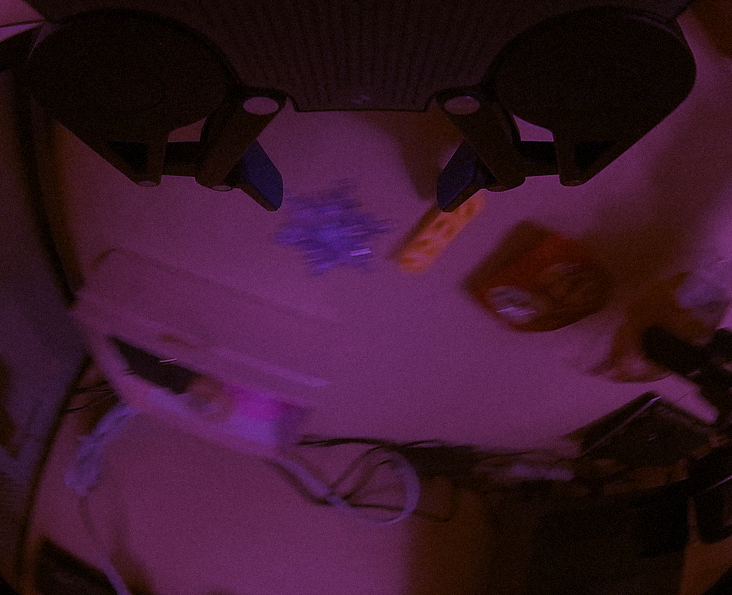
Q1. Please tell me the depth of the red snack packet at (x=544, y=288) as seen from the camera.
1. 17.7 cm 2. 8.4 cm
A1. 1

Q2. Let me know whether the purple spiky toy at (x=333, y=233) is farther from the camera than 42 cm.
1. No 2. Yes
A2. 1

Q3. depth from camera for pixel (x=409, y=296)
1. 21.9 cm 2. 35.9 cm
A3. 1

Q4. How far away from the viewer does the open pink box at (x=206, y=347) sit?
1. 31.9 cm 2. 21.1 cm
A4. 2

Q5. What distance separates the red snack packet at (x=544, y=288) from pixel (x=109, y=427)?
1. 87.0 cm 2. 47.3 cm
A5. 2

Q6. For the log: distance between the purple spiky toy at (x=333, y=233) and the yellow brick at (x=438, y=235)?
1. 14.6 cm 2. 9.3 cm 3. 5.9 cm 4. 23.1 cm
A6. 3

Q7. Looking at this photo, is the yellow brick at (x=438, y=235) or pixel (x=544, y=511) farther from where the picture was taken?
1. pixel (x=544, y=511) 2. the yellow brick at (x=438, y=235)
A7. 1

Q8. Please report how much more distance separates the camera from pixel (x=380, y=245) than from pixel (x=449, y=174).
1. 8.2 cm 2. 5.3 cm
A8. 1

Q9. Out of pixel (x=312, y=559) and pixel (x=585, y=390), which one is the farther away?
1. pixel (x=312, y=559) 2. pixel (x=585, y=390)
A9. 1

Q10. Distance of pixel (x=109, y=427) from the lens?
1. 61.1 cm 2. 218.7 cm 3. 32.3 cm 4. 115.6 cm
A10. 3

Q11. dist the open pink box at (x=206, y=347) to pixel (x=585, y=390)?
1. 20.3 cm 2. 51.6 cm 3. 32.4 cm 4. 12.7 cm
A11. 3

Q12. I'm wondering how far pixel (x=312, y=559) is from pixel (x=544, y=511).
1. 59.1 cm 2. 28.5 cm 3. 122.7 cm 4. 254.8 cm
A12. 2

